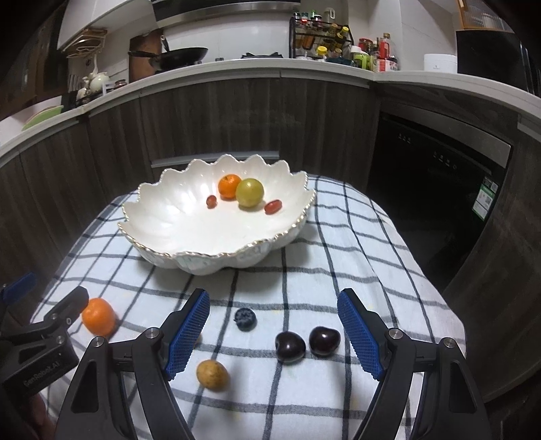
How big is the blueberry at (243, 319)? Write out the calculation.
True span ≈ 2.1 cm
Edge pixels: (235, 324), (255, 314)
Span in the image = √((255 - 235)² + (324 - 314)²) = 22 px
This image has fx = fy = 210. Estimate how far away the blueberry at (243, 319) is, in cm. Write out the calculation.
Depth = focal length · true span / span in the image = 210 · 2.1 / 22 = 20.0 cm
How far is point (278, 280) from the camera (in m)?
0.241
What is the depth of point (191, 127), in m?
0.723
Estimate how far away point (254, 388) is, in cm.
14.0
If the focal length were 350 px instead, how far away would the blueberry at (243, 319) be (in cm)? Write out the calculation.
Depth = focal length · true span / span in the image = 350 · 2.1 / 22 = 33.4 cm
